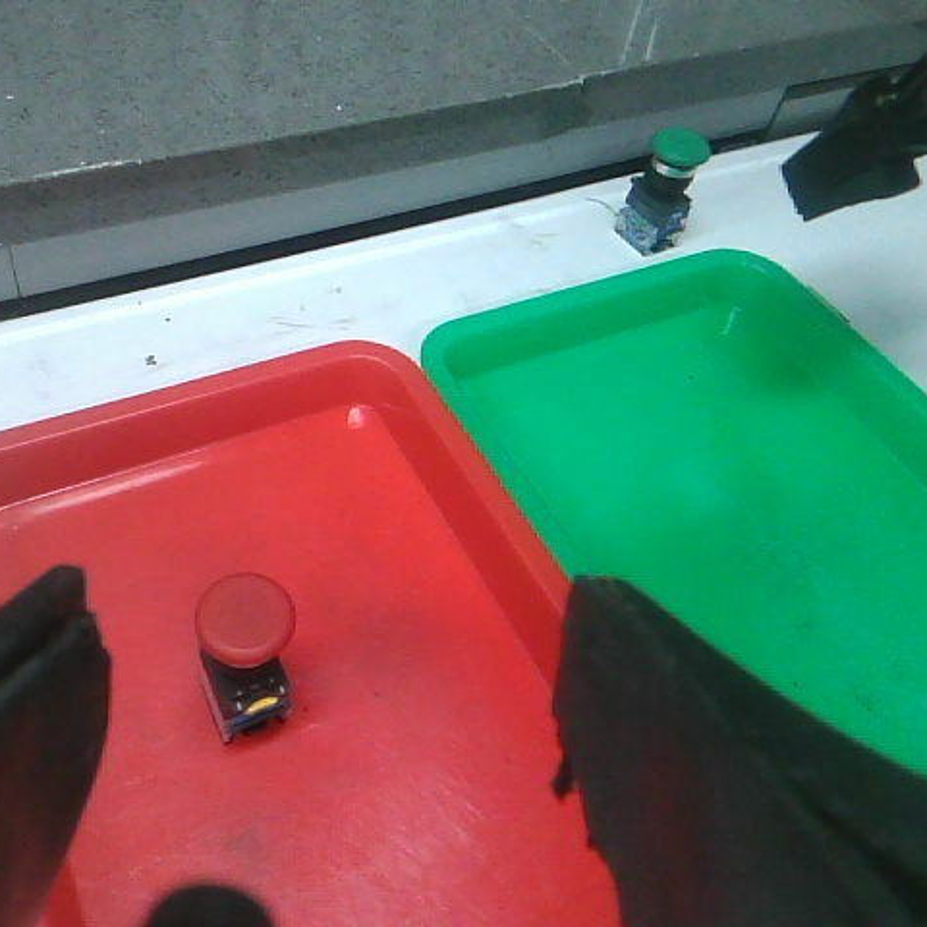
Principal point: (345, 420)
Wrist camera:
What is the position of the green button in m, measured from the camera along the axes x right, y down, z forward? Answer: (0.217, -0.173, 0.608)
